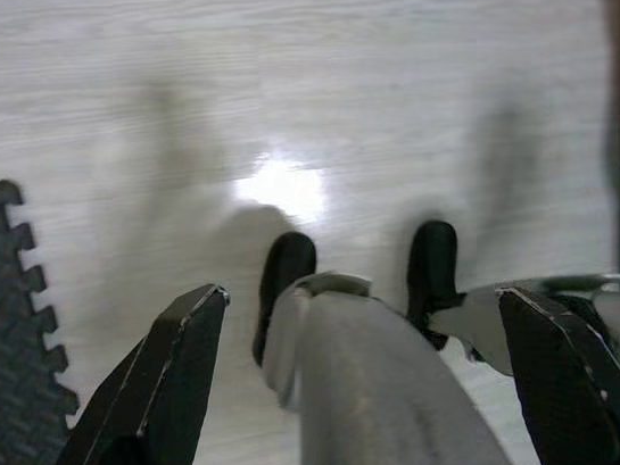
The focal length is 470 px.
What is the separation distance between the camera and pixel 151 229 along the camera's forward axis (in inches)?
24.09

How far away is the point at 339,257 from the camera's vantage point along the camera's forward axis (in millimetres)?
653

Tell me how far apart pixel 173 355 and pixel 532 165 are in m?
0.704

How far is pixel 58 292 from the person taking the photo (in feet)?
1.989

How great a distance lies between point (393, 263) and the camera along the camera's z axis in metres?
0.665

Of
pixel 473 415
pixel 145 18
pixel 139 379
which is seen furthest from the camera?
pixel 145 18

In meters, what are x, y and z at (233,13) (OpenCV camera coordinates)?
(-0.095, -0.275, 0.584)

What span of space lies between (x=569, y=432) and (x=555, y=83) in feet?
2.332

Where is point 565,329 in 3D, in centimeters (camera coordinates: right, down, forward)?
(4.8, 1.8, 8.3)

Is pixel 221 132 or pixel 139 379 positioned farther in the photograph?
pixel 221 132

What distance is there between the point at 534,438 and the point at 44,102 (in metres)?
0.637

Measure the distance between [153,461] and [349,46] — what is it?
61.2 centimetres

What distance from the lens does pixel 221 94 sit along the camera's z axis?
599mm

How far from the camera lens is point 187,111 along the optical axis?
0.597m

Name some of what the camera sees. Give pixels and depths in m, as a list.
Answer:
- black foam mat [7, 333]: 0.597 m

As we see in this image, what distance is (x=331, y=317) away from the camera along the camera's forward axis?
23.4cm

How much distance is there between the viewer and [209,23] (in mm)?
583

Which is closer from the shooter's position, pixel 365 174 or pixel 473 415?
pixel 473 415
